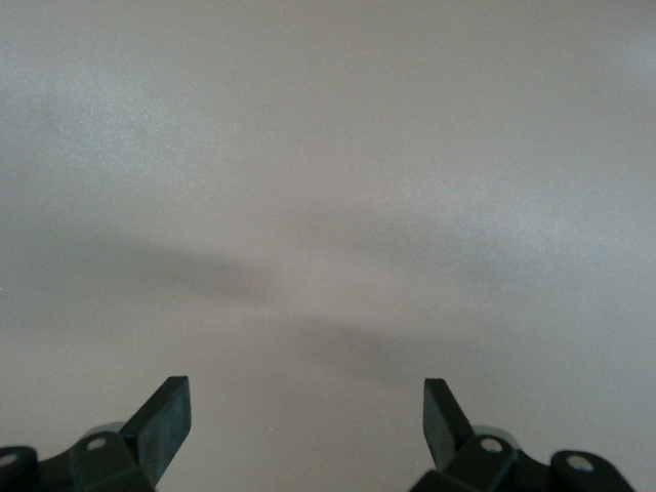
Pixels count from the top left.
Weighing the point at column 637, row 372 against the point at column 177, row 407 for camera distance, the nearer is the point at column 177, row 407.
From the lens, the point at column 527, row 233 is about 0.285 metres away.
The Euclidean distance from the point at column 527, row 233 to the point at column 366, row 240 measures 0.118 metres.
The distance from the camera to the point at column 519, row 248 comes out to 0.286 metres.
